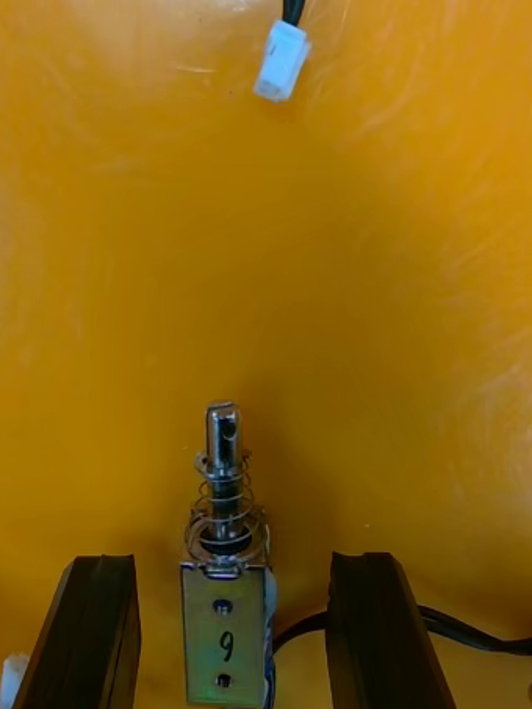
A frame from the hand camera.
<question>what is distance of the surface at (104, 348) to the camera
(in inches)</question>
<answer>The surface at (104, 348) sits about 3.9 inches away.</answer>
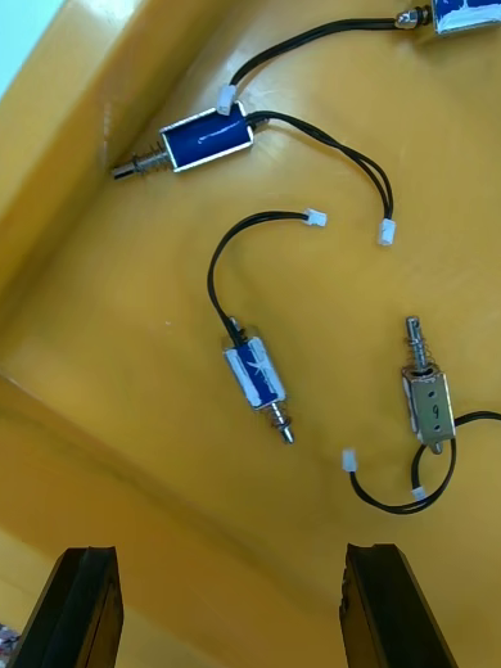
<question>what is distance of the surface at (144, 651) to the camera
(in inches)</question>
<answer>The surface at (144, 651) sits about 6.6 inches away.</answer>
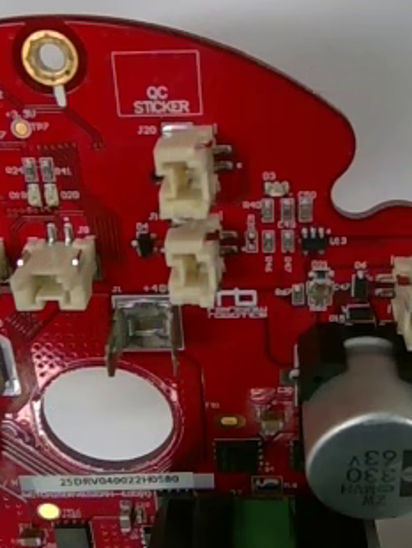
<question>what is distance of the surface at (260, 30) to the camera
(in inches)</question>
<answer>The surface at (260, 30) sits about 4.7 inches away.</answer>
